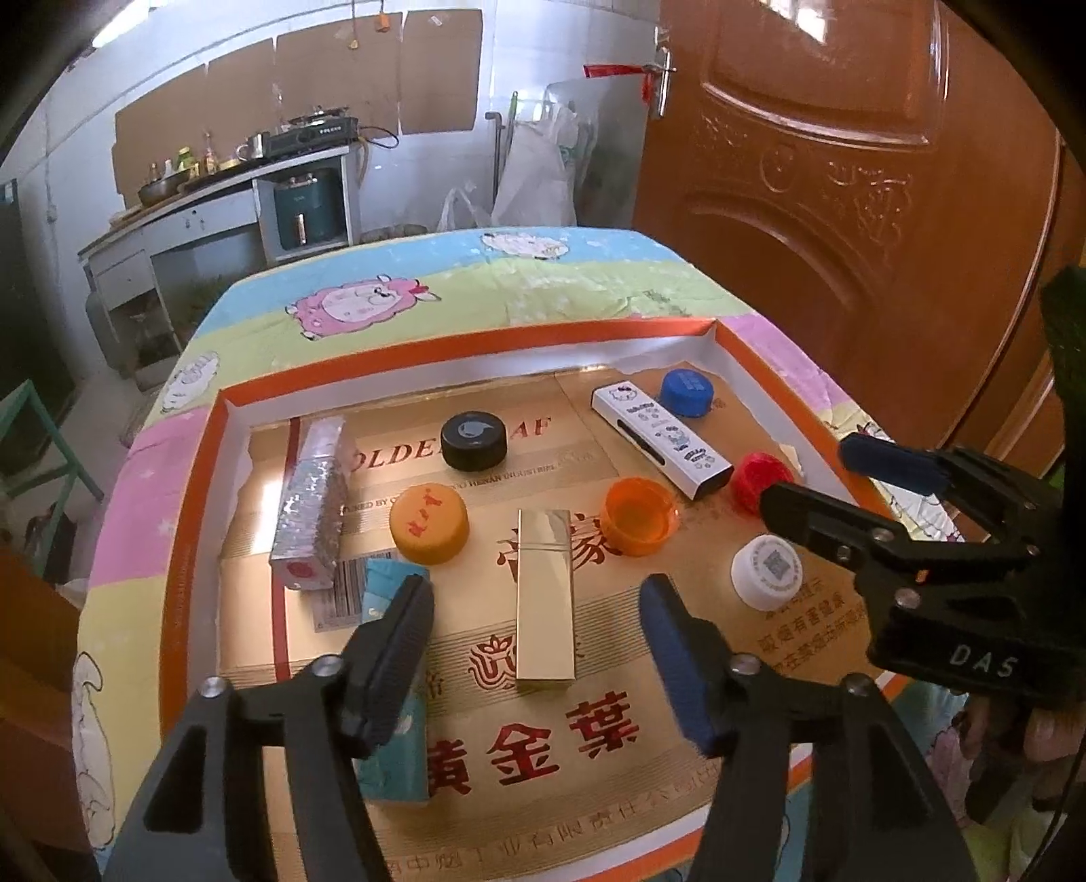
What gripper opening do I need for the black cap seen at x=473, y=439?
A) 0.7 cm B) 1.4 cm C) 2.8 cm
C
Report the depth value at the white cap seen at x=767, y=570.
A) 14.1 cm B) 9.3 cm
A
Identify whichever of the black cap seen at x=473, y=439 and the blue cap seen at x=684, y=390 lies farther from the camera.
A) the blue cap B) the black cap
A
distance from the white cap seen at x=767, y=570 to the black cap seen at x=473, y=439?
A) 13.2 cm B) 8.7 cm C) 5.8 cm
A
